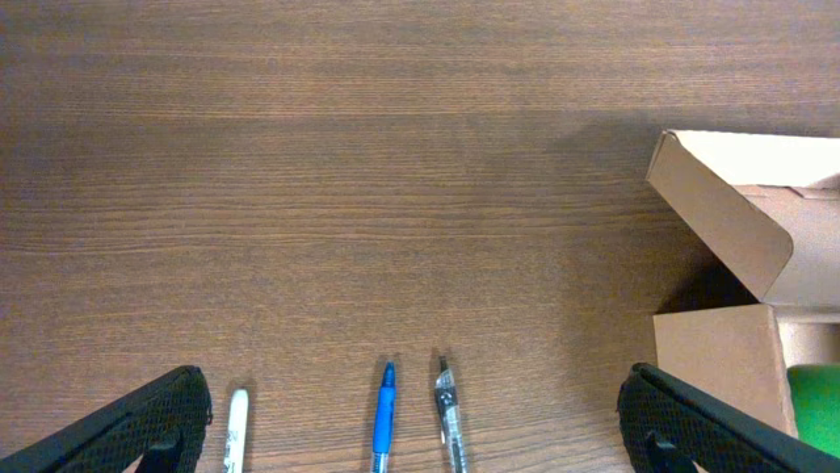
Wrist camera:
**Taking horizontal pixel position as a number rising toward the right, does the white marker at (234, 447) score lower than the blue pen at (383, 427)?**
yes

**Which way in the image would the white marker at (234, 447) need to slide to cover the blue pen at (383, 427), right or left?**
right

